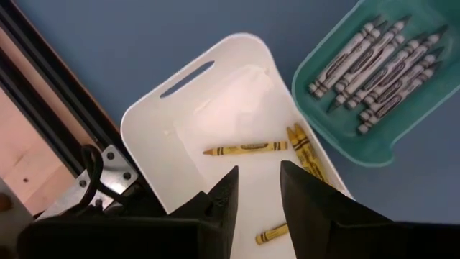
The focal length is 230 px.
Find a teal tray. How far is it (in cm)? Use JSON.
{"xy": [366, 148], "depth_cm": 20.4}
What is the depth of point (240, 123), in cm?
25.0
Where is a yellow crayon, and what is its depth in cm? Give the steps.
Location: (251, 148)
Edge pixels: (203, 153), (286, 145)
Size in the image = sqrt((286 - 203)^2 + (153 - 145)^2) = 83 px
Physical size ≈ 9.0 cm
Depth = focal length * physical size / size in the image = 230 * 9.0 / 83 = 24.9 cm
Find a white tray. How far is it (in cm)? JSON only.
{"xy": [232, 108], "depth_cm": 24.9}
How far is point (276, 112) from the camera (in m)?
0.24
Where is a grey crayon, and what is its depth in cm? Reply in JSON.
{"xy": [427, 74], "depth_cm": 20.7}
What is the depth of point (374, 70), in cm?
21.4
